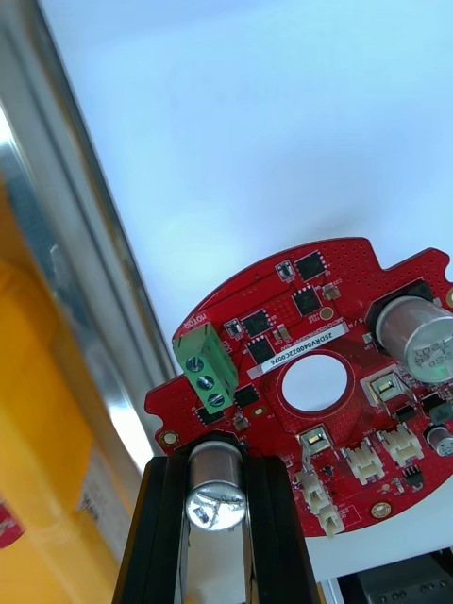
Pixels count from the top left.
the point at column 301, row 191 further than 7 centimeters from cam Yes
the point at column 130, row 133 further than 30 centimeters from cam No
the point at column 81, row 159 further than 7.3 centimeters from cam Yes
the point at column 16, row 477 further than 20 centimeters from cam No
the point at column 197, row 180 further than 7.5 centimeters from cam Yes
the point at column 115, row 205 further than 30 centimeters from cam No
